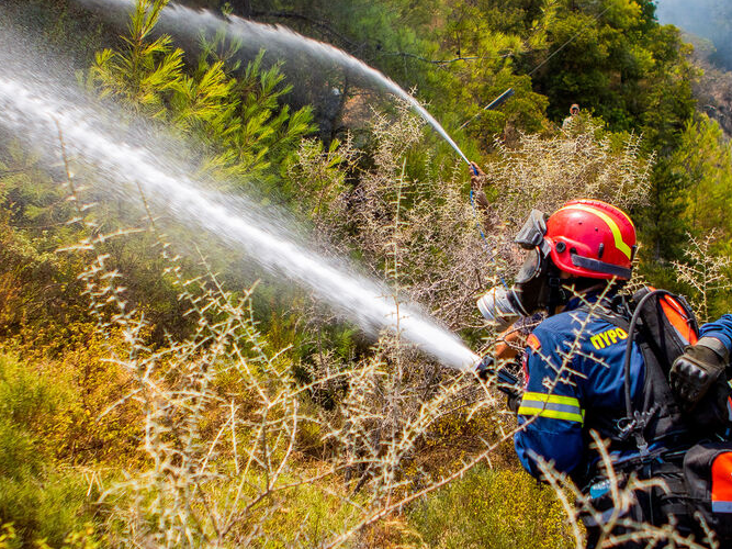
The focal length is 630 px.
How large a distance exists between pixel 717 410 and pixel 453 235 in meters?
4.96

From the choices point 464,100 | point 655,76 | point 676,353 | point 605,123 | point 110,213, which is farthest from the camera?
point 655,76

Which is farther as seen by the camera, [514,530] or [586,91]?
[586,91]

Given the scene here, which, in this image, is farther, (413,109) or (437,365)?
(413,109)

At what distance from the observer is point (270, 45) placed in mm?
8638

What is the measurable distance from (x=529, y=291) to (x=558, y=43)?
1903 centimetres

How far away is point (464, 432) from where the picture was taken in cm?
631

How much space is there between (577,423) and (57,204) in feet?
16.4

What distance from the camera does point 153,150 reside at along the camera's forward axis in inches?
237

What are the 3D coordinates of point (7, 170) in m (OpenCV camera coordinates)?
(-3.36, -0.97, 5.60)

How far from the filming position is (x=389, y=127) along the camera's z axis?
29.1 feet

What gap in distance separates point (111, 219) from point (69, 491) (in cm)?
294

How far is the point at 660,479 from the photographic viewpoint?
2.52 metres

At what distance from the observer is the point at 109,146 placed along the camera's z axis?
5837 millimetres

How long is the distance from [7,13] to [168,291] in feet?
12.3

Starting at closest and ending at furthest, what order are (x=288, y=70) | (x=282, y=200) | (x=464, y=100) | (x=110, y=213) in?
(x=110, y=213) → (x=282, y=200) → (x=288, y=70) → (x=464, y=100)

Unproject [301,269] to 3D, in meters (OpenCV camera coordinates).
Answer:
(-0.70, -0.07, 6.62)

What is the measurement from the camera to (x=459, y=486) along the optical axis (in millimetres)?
4844

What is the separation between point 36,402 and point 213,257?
92.7 inches

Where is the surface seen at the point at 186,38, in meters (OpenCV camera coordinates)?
(-2.31, -3.02, 7.72)

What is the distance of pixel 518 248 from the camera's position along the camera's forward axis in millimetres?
6814

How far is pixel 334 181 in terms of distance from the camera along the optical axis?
7324 mm
